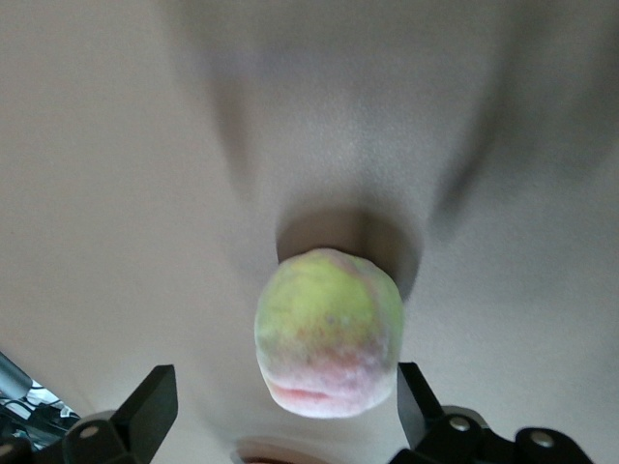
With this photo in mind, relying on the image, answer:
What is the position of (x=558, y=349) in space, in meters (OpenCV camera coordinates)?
(0.133, 0.063, 0.200)

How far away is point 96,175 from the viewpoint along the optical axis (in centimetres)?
19.2

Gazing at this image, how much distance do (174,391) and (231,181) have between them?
0.09 m

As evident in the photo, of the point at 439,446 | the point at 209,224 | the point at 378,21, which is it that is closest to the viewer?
the point at 439,446

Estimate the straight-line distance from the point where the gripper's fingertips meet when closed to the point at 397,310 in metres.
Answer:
0.06

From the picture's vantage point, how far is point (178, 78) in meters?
0.14

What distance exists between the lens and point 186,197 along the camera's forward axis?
0.19 meters

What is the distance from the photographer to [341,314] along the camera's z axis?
15.0 cm

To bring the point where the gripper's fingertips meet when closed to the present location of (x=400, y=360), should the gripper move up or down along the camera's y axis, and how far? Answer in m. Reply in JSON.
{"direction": "down", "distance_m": 0.023}

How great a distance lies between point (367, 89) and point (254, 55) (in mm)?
41

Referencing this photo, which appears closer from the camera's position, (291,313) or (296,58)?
(296,58)

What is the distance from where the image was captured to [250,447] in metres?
0.47

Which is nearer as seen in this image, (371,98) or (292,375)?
(371,98)

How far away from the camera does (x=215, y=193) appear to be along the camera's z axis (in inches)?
7.15

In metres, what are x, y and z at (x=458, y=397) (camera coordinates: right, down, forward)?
(0.103, 0.115, 0.261)

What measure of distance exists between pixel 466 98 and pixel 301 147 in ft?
0.21

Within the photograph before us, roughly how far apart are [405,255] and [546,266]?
0.06 meters

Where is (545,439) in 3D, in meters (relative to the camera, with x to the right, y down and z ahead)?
(0.059, 0.052, 0.094)

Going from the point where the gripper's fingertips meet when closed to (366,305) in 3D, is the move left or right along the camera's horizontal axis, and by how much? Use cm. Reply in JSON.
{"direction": "right", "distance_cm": 3.3}

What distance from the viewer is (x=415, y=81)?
125 mm

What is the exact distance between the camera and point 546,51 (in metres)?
0.11

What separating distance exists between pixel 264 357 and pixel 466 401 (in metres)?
0.17

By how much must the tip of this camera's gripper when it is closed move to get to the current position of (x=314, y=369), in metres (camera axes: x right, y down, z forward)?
(0.012, -0.006, -0.016)

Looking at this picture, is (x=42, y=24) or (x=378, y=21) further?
(x=42, y=24)

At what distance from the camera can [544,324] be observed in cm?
18.9

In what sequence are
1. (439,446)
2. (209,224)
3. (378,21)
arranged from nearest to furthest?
1. (439,446)
2. (378,21)
3. (209,224)

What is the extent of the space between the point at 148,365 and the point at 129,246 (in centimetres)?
18.1
